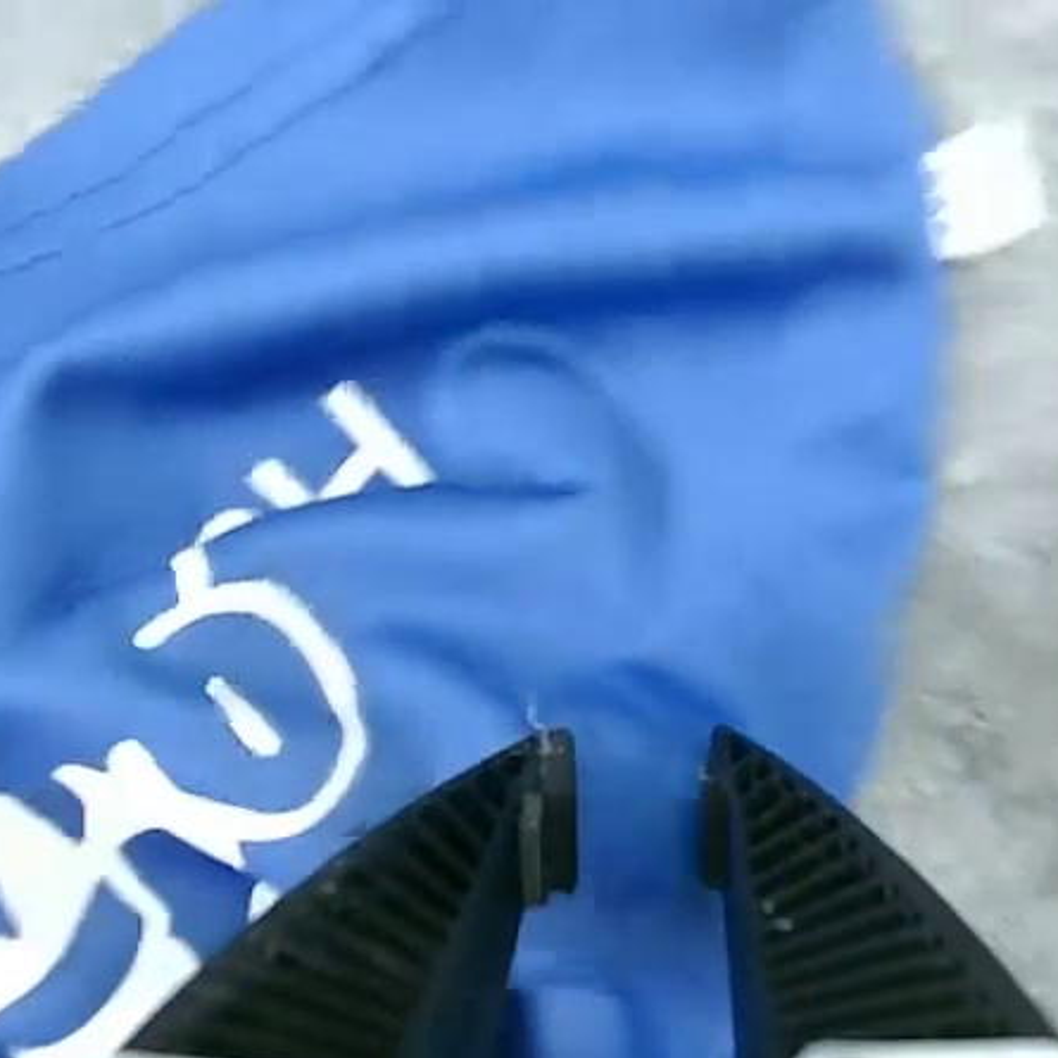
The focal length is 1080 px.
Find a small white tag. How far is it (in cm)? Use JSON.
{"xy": [983, 177], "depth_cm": 13.8}
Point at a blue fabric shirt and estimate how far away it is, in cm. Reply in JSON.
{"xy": [429, 379], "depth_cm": 13.1}
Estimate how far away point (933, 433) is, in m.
0.144
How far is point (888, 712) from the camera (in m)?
0.159
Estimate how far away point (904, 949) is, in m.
0.091
